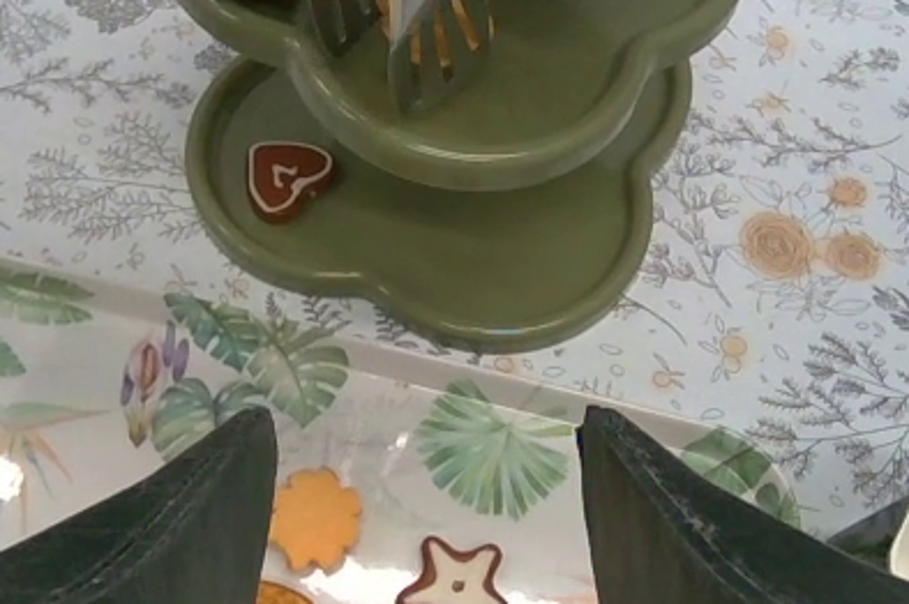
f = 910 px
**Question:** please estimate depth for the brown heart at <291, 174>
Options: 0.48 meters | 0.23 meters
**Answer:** 0.48 meters

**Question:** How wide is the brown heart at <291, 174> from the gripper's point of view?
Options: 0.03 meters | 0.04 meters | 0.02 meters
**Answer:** 0.04 meters

